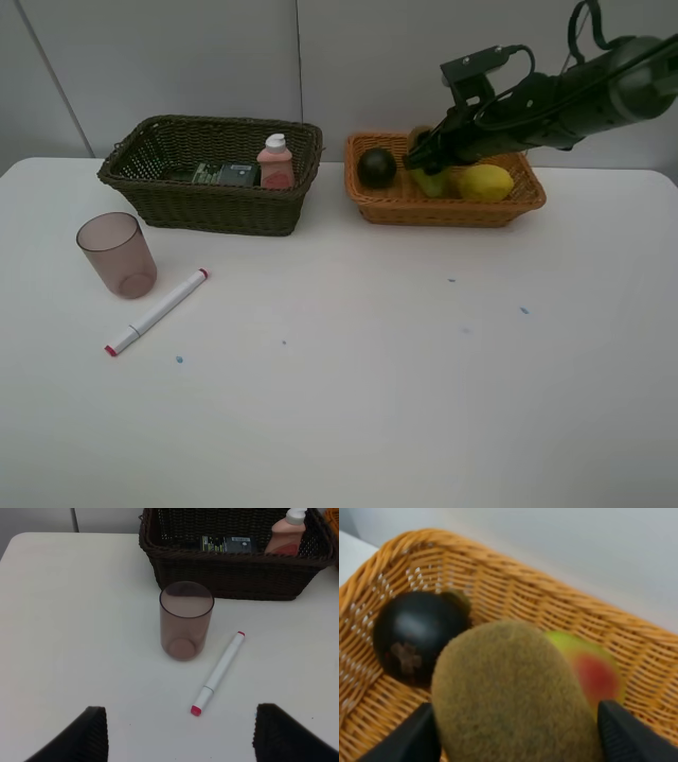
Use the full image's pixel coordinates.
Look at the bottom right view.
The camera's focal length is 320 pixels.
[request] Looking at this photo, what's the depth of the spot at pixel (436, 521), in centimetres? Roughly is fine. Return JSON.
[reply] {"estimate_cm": 26}
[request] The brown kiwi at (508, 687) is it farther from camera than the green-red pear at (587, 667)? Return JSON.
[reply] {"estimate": false}
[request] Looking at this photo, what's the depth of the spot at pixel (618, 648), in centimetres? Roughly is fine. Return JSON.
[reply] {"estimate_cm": 23}
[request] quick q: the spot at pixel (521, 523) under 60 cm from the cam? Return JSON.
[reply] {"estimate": true}
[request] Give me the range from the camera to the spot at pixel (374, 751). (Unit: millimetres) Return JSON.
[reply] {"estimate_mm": 88}
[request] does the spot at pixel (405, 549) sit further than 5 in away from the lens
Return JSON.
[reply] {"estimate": true}
